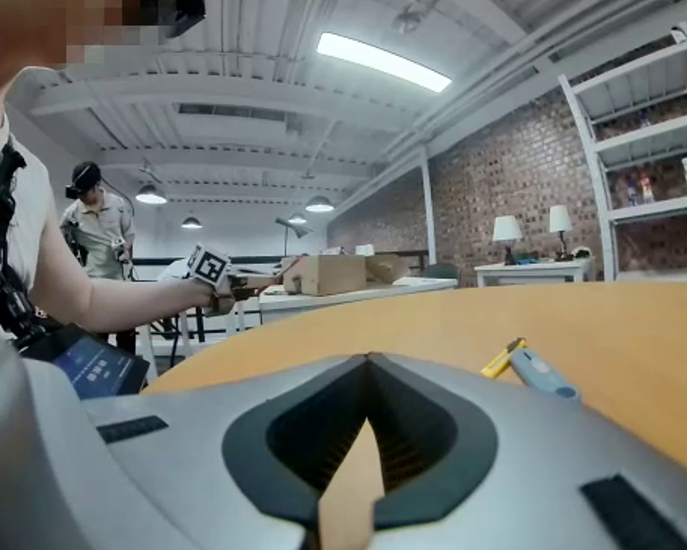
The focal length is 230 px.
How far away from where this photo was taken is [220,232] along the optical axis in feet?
14.459

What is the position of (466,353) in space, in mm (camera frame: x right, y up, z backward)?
(153, -106, -266)

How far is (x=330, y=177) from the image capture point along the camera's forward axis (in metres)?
4.480

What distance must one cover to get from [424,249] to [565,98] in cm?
256.5

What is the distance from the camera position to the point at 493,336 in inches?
11.76

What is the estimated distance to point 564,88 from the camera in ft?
2.397

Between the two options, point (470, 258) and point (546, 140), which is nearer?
point (546, 140)

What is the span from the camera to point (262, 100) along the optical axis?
6.305 ft

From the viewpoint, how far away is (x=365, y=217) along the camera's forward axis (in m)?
4.719

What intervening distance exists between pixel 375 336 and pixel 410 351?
88 mm

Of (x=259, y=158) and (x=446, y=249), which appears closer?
(x=446, y=249)

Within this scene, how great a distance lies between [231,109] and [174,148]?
1.587m

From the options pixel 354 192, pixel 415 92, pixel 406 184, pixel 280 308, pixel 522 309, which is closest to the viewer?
pixel 522 309

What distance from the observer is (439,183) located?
276.6 cm

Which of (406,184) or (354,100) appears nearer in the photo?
(354,100)

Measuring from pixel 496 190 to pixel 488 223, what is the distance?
0.379 meters

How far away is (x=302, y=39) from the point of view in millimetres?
1405

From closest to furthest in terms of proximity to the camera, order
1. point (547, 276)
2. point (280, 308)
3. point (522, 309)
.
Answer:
point (522, 309) < point (280, 308) < point (547, 276)

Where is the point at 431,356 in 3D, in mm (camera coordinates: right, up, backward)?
(109, -107, -275)

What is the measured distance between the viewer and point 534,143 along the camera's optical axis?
1482mm

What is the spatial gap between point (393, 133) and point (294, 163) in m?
1.802

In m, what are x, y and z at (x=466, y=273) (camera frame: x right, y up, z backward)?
(1.481, -0.017, -2.534)

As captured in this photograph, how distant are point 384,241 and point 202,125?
11.214 ft
